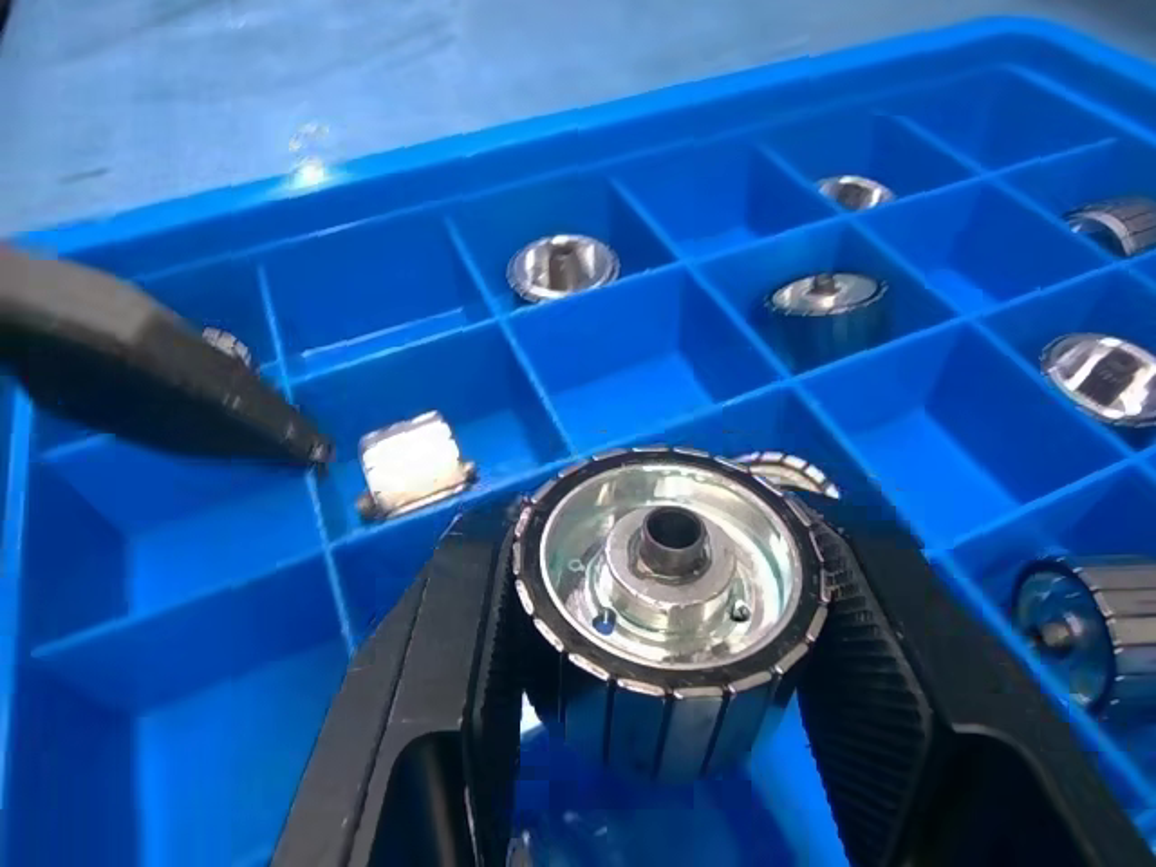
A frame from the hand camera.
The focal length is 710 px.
(1) I need the width of the flanged roller at (672, 573). Report lengths in centimetres. No need to be exact. Number only.
Solution: 3
